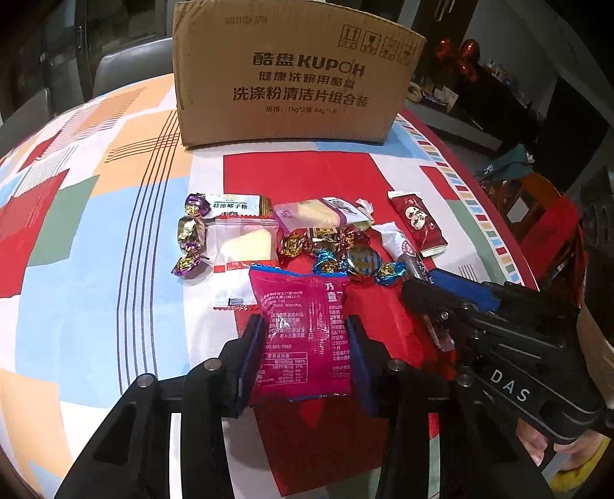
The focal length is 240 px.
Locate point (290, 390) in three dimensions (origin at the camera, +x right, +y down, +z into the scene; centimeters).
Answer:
(-0.6, 5.8, 9.5)

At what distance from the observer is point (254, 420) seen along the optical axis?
10.0 cm

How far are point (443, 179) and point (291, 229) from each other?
0.751ft

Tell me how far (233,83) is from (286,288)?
17.5 centimetres

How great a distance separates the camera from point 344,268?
13.9 cm

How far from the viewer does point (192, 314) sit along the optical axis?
0.123 m

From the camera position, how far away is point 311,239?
0.144 metres

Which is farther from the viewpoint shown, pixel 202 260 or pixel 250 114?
pixel 250 114

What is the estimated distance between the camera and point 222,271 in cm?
13.6

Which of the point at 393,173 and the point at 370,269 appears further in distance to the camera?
the point at 393,173

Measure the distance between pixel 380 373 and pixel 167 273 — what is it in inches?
5.19

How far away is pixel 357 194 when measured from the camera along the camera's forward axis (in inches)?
7.82

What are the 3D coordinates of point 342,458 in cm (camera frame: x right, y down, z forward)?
(2.1, 10.7, 9.4)

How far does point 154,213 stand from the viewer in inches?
6.03

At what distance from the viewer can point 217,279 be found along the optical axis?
135 mm

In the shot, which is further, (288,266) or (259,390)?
(288,266)

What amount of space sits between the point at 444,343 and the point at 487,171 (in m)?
0.505
